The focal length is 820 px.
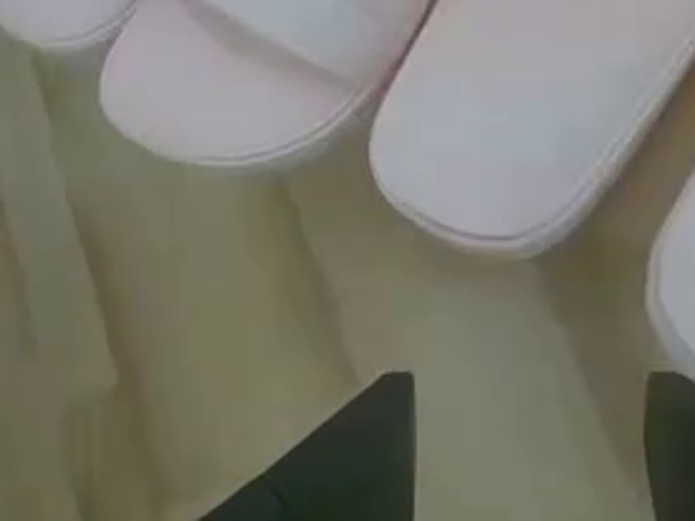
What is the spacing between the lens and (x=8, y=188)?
556 millimetres

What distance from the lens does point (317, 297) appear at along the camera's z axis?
45.9 centimetres

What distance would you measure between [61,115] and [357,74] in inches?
13.28

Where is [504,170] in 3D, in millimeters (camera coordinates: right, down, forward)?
(48, -27, 243)

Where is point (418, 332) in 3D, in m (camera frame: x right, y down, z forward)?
(0.039, 0.038, 0.433)

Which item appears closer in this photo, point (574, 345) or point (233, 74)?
point (233, 74)

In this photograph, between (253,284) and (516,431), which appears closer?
(516,431)

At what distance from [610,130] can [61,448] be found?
1.299ft

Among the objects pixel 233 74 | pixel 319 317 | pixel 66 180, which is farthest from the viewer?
pixel 66 180

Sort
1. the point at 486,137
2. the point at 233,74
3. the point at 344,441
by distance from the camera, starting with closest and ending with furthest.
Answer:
the point at 344,441 < the point at 486,137 < the point at 233,74

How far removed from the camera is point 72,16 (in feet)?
1.046

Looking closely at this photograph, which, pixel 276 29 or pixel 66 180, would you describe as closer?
pixel 276 29

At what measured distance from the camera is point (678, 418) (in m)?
0.086

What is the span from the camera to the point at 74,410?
50.8cm

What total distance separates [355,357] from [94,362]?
0.544ft

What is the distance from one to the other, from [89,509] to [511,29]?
38.0cm

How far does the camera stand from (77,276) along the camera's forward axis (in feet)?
1.719

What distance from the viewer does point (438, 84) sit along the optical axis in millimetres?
257

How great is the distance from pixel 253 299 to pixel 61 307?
0.427 feet

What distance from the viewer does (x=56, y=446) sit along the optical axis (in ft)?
1.670

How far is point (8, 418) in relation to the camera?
0.526 metres

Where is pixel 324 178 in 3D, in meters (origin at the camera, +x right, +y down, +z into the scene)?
(-0.011, -0.047, 0.469)

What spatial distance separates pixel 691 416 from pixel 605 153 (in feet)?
0.530
